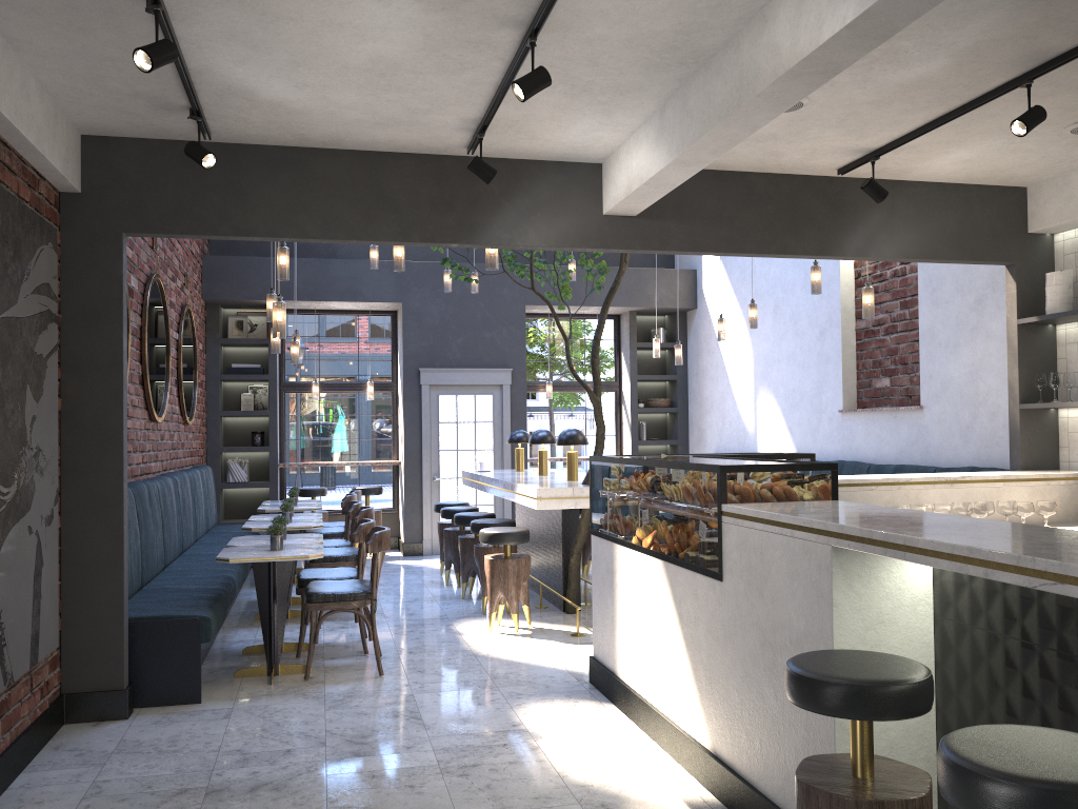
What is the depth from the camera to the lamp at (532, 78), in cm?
361.6
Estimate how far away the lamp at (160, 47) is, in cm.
330.0
